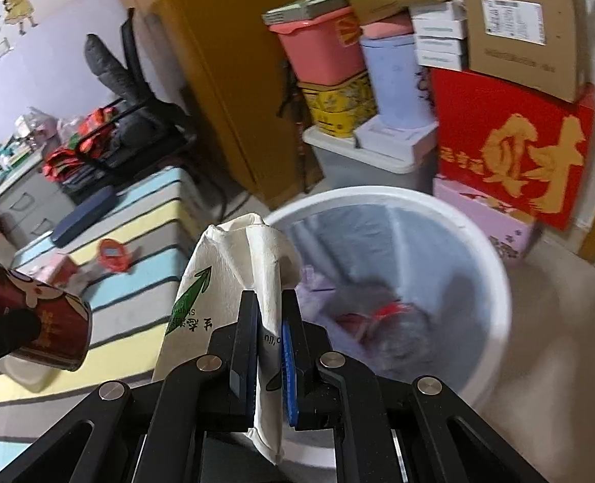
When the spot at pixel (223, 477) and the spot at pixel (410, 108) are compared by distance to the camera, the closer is the spot at pixel (223, 477).
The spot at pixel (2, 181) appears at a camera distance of 80 centimeters.
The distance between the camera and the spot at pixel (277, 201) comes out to 113 centimeters.
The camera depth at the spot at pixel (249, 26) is 74 centimeters.
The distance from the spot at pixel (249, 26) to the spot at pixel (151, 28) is 42 centimeters.
